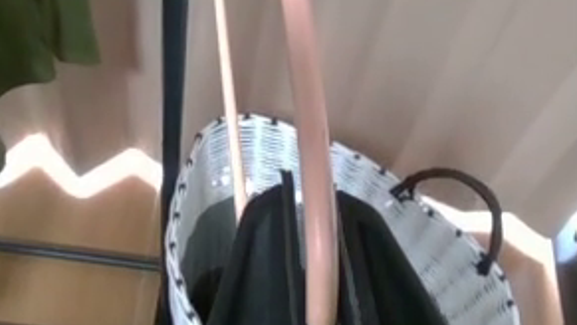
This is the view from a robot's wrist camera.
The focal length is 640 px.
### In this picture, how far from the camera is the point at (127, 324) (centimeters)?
108

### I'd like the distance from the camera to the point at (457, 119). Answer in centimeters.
114

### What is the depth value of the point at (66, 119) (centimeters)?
115

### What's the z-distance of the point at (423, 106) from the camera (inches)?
44

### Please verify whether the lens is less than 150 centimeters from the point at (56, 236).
yes

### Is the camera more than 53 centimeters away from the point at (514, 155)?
yes

